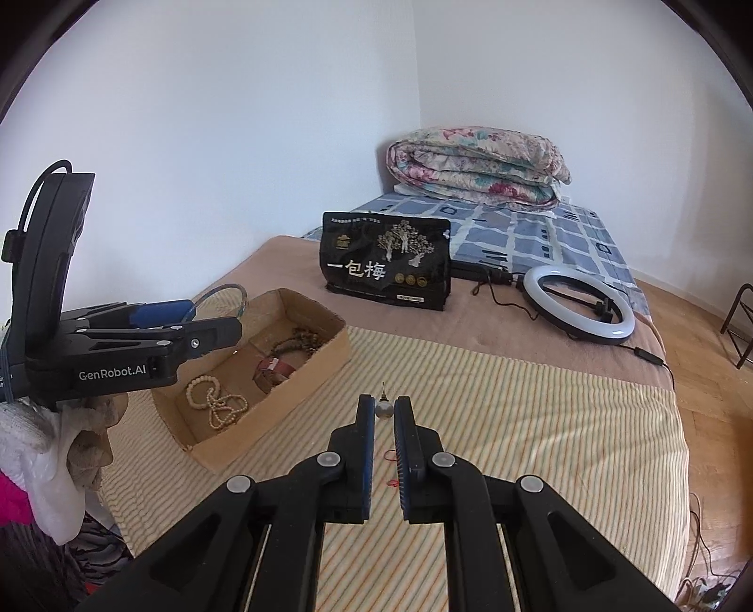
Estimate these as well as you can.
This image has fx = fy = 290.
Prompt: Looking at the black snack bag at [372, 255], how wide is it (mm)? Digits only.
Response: 151

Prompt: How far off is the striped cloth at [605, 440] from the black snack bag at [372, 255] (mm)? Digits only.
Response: 459

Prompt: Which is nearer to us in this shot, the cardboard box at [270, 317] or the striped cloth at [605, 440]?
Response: striped cloth

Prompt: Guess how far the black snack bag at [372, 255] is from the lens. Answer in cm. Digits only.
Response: 49.4

